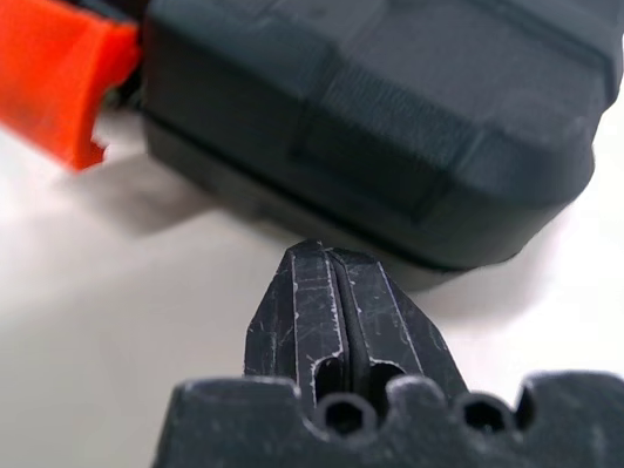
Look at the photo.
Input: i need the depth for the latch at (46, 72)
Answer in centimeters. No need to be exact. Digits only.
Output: 9
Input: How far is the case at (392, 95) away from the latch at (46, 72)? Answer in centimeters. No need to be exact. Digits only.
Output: 7
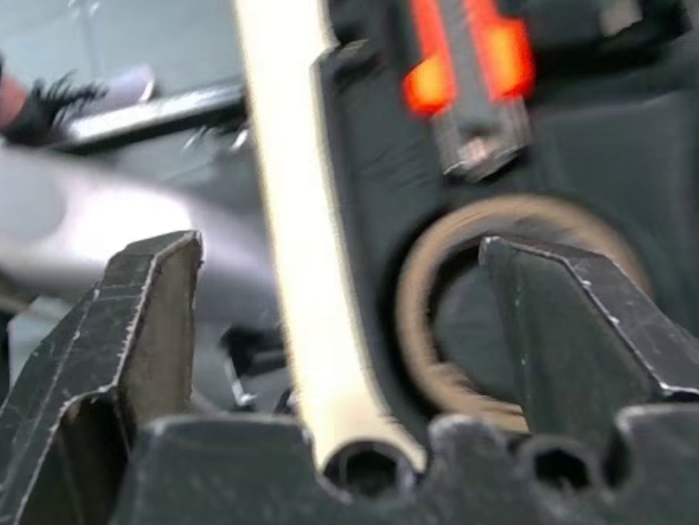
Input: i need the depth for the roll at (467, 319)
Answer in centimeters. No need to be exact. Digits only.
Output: 14
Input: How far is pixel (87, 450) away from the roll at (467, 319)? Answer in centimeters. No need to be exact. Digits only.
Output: 10
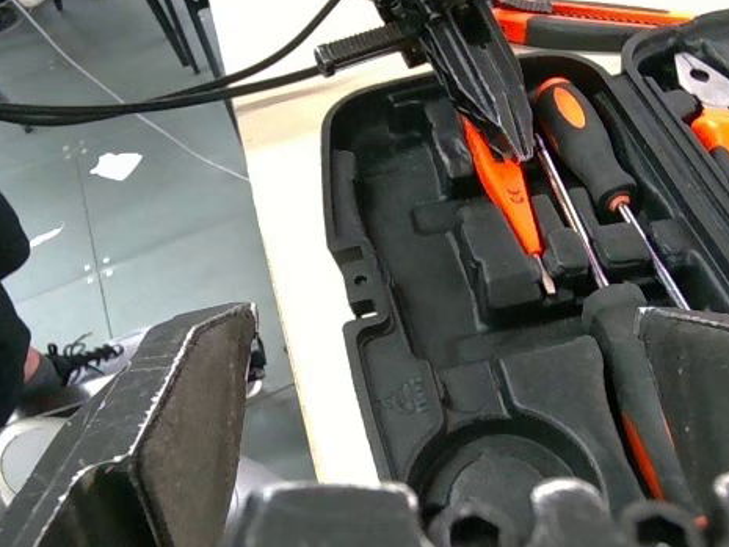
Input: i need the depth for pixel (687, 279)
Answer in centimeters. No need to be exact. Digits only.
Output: 22
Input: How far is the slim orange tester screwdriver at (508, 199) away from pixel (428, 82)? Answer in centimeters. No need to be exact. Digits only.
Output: 9
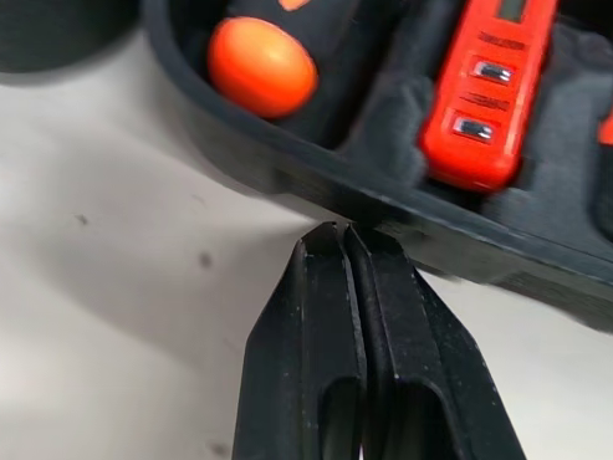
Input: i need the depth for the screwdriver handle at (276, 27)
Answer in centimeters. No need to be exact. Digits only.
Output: 9
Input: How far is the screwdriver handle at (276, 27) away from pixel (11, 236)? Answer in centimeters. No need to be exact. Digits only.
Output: 7
